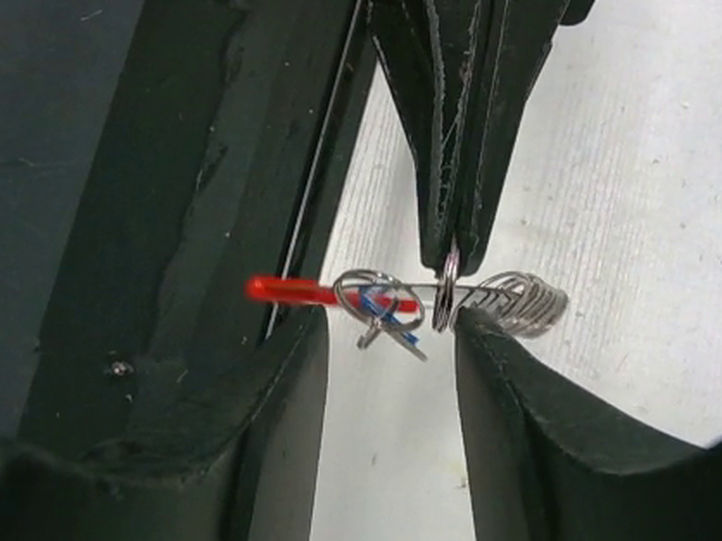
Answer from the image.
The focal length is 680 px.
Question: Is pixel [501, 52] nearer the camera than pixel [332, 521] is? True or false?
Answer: true

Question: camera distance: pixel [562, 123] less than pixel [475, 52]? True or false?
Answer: false

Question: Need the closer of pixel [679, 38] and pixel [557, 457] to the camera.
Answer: pixel [557, 457]

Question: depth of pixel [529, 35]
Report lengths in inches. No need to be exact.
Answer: 5

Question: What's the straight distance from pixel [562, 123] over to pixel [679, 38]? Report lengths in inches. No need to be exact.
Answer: 3

